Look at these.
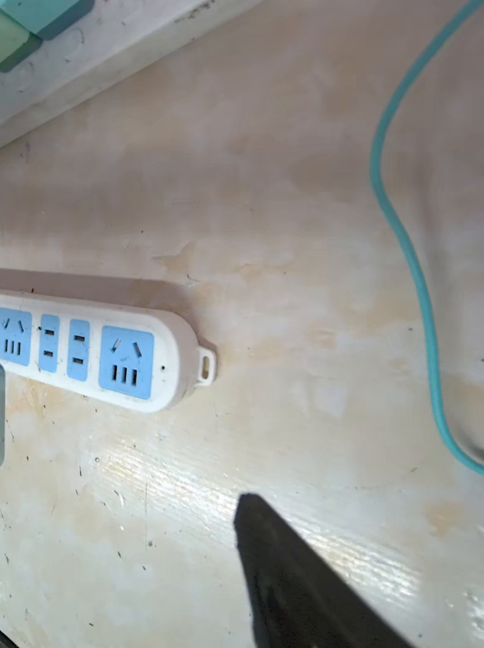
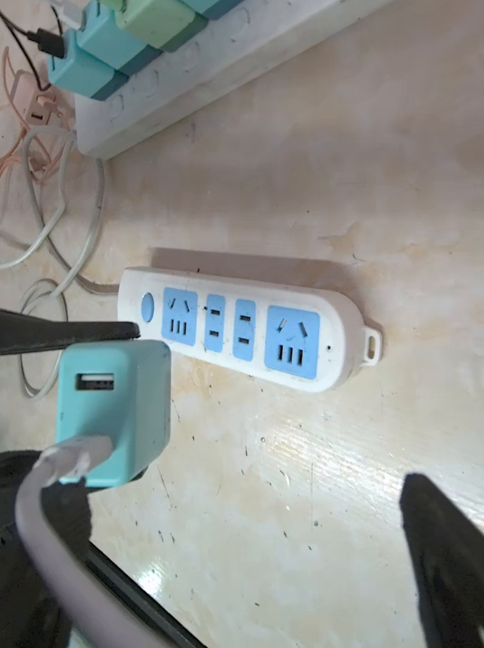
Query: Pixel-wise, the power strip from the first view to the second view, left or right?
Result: right
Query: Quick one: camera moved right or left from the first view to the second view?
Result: left
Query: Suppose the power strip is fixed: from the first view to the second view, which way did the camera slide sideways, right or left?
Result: left
